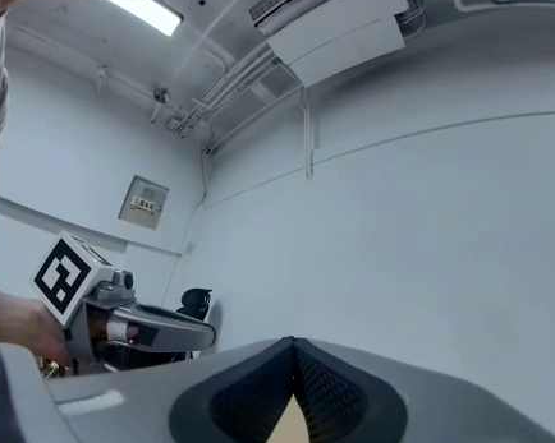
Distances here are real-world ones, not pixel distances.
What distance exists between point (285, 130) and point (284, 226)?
99.4 cm

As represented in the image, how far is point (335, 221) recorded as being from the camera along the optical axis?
104.8 cm

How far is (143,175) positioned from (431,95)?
275.3 centimetres

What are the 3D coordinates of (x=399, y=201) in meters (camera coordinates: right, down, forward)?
(0.585, -0.113, 0.836)

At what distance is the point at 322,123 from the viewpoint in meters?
1.459

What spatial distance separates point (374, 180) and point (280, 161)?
34.22 inches

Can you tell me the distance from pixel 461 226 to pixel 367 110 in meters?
0.995

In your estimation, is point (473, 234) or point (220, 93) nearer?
point (473, 234)

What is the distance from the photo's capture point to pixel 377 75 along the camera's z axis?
125.4 centimetres

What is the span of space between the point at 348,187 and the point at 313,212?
25.8cm

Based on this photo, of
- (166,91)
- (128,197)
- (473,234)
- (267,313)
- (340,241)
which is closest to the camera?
(473,234)

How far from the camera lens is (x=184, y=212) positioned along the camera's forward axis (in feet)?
7.768

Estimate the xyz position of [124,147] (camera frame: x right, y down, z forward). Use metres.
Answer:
(-1.770, -0.904, 1.928)

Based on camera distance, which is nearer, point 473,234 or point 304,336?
point 473,234

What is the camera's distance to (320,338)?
2.751 feet

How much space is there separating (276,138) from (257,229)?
923 mm

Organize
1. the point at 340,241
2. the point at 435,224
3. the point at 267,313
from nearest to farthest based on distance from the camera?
the point at 435,224 < the point at 340,241 < the point at 267,313

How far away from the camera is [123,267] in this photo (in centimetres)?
178.4

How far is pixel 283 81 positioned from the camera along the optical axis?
193.1 cm

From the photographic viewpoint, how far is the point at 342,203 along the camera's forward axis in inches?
41.79

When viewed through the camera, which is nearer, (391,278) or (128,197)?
(391,278)

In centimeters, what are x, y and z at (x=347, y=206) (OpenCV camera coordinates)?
(38.3, -9.1, 103.4)

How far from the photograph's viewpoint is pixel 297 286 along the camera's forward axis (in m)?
1.056
